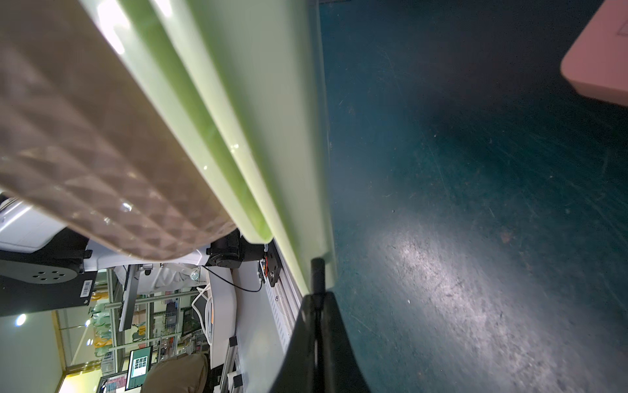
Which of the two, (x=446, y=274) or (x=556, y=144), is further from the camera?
(x=446, y=274)

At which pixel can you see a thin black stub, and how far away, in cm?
[317,273], 9.3 cm

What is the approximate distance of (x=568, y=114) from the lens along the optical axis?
13.3 cm

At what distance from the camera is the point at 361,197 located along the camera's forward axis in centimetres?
28.5

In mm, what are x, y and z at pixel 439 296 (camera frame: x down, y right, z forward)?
(91, 110, 193)

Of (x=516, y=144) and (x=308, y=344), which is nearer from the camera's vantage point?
(x=308, y=344)

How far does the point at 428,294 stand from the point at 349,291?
11.8 centimetres

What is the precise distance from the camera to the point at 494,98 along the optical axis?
0.547 feet

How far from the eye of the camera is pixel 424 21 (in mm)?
221

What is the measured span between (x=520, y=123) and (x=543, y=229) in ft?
0.220

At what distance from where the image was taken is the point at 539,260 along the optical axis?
14.0 centimetres

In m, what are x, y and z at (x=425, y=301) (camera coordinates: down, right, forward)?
(0.100, 0.104, 0.203)

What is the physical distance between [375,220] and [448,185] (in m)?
0.091

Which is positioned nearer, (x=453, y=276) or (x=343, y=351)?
(x=343, y=351)

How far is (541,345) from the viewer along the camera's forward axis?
13.7cm

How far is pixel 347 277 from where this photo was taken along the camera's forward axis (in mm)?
300

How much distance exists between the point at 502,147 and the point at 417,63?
11.6cm

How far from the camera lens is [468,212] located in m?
0.177
